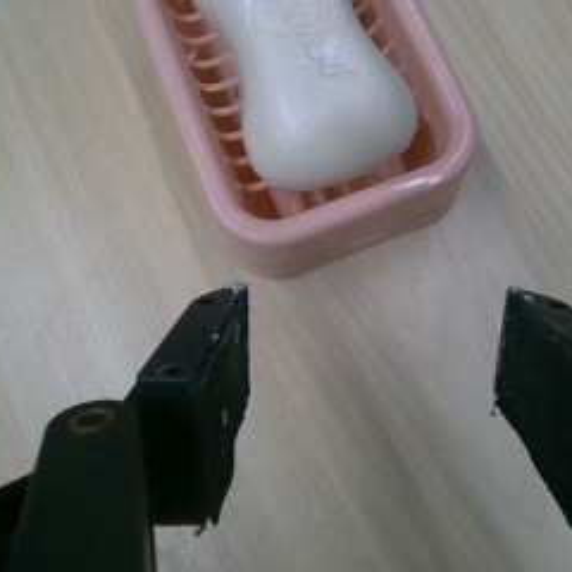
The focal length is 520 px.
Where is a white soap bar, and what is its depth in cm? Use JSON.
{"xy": [330, 103], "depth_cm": 14.1}
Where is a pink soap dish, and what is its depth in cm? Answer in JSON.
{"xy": [294, 229], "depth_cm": 14.6}
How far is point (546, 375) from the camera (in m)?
0.08
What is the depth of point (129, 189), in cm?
18.4
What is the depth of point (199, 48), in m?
0.16
